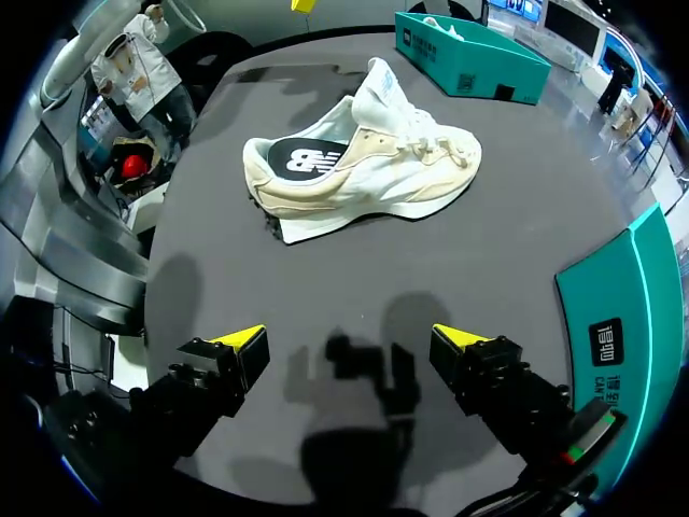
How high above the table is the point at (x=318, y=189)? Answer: Its height is 7.9 centimeters.
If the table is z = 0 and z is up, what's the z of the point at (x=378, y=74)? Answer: Its height is 15.9 centimeters.
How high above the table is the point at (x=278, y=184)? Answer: Its height is 9.0 centimeters.
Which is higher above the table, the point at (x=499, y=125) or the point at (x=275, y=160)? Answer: It's the point at (x=275, y=160).
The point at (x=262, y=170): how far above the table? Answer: Its height is 10.4 centimeters.
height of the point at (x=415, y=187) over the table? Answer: It's 4.9 centimeters up.
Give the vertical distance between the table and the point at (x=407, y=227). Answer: It's 0.0 centimeters up.
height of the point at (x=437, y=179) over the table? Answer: It's 4.9 centimeters up.
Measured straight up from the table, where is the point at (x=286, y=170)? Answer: Its height is 8.6 centimeters.
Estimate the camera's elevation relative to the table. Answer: It's 23.7 centimeters up.
